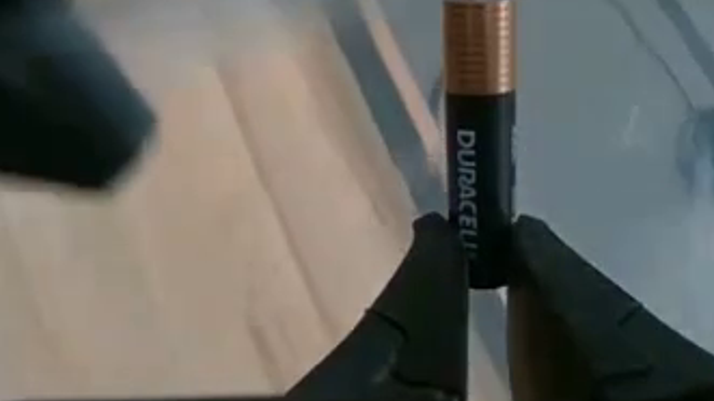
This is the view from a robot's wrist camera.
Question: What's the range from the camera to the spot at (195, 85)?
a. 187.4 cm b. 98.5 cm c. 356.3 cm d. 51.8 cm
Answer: d.

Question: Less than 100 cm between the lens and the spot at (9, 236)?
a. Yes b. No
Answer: a.

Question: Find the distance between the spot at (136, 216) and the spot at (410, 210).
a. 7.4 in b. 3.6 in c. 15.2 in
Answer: a.

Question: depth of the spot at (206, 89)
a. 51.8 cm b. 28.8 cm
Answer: a.

